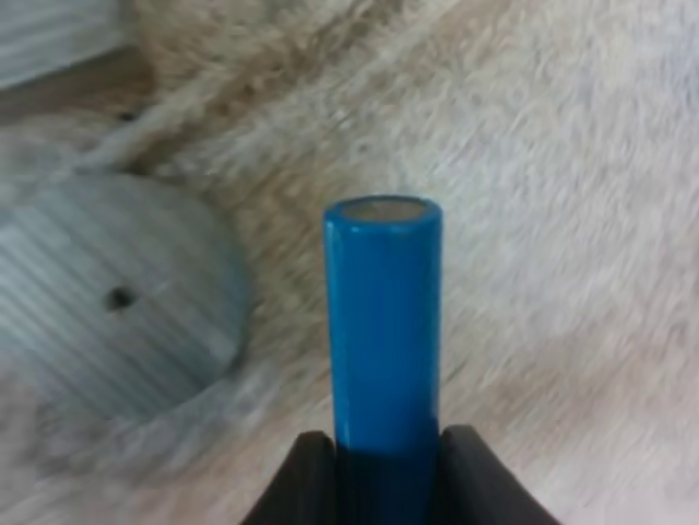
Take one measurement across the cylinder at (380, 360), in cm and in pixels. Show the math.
Physical span: about 1.4 cm
Opposite edges: (331, 360), (438, 360)
Apparent span = 438 - 331 = 107 px
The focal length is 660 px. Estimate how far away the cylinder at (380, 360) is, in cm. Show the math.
Depth = focal length * physical span / apparent span = 660 * 1.4 / 107 = 8.6 cm
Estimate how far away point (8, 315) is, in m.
0.129
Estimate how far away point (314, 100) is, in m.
0.156
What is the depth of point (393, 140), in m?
0.160
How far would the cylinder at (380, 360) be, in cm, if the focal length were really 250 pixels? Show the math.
Depth = focal length * physical span / apparent span = 250 * 1.4 / 107 = 3.3 cm
